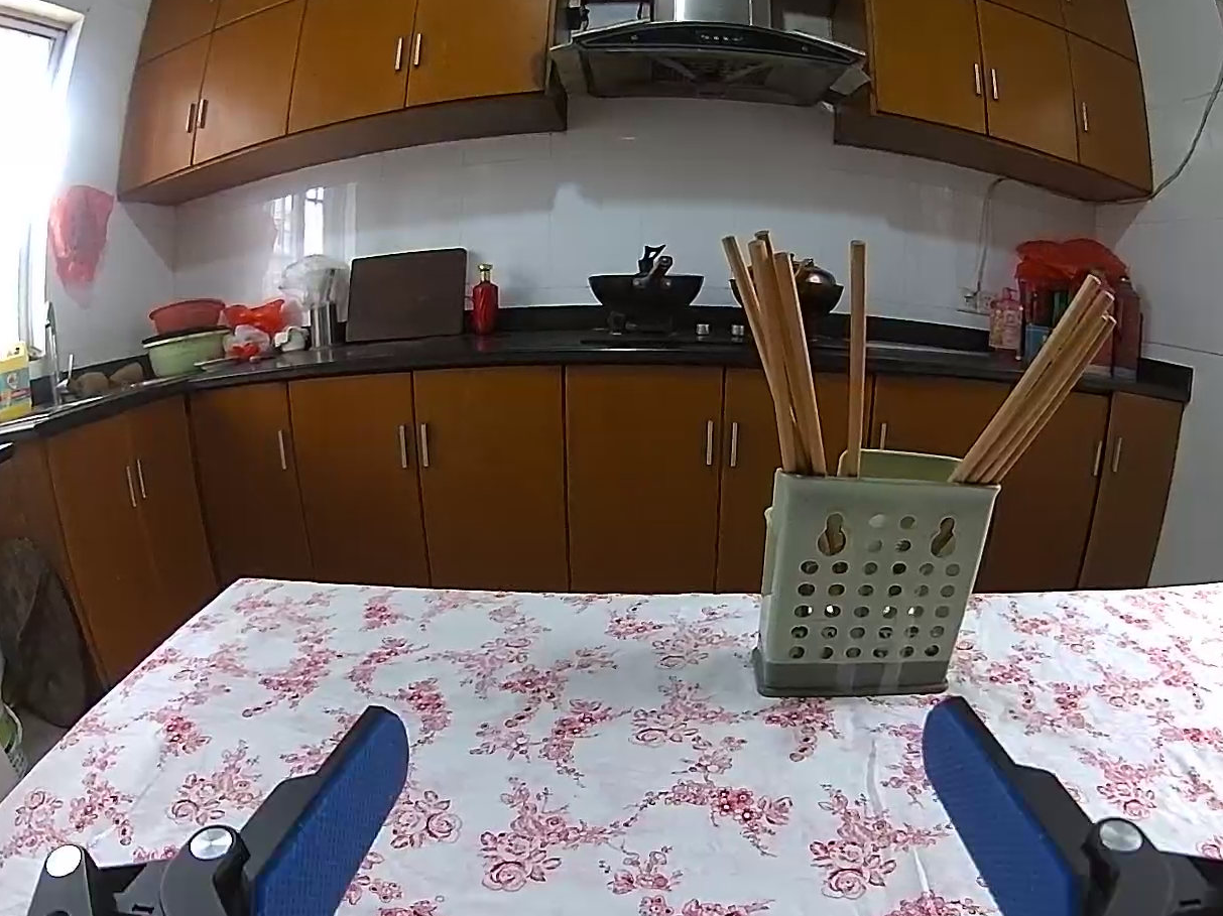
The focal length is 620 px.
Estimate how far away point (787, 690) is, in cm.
36.9
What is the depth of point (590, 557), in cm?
155.9
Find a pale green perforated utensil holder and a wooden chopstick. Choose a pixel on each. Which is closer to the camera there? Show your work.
Pale green perforated utensil holder: pixel (872, 559), depth ≈ 33.5 cm
Wooden chopstick: pixel (766, 346), depth ≈ 27.3 cm
Depths: 27.3 < 33.5
Closer: wooden chopstick
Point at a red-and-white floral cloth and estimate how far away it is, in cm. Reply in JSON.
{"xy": [654, 909], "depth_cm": 21.9}
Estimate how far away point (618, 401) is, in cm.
142.5
